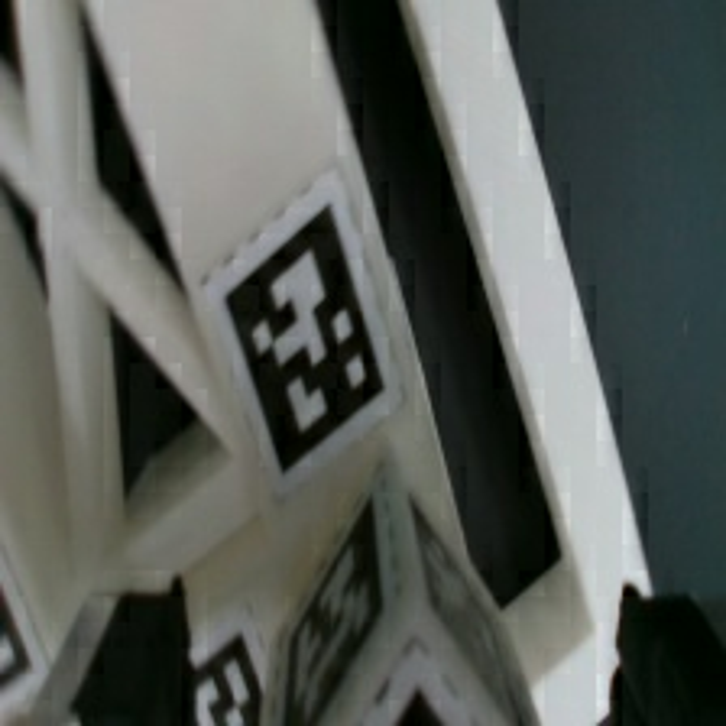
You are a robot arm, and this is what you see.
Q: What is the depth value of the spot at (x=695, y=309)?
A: approx. 19.0 centimeters
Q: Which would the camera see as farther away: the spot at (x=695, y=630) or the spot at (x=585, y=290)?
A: the spot at (x=585, y=290)
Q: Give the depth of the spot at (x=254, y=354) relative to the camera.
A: approx. 8.7 centimeters
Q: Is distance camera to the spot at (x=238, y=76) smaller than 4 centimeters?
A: nope
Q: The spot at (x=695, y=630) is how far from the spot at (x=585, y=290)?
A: approx. 12.2 centimeters
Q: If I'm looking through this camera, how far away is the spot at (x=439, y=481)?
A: approx. 9.1 centimeters
